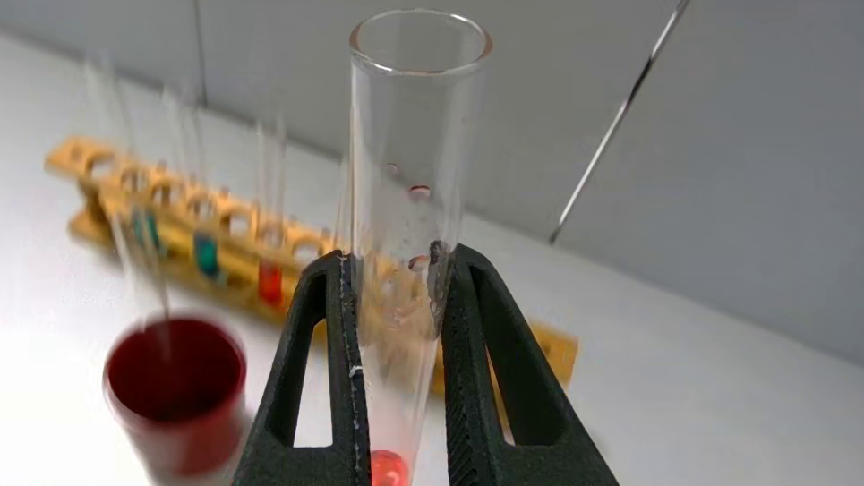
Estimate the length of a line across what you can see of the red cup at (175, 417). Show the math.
True span: about 9.8 cm
Edges: (175, 318), (175, 473)
Apparent span = 473 - 318 = 155 px
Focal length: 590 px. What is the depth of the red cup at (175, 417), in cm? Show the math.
Distance = focal length * true span / apparent span = 590 * 9.8 / 155 = 37.3 cm
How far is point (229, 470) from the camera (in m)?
0.40
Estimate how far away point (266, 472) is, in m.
0.09
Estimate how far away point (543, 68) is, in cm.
46.0
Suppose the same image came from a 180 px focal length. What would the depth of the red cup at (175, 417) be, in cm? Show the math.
Distance = focal length * true span / apparent span = 180 * 9.8 / 155 = 11.4 cm
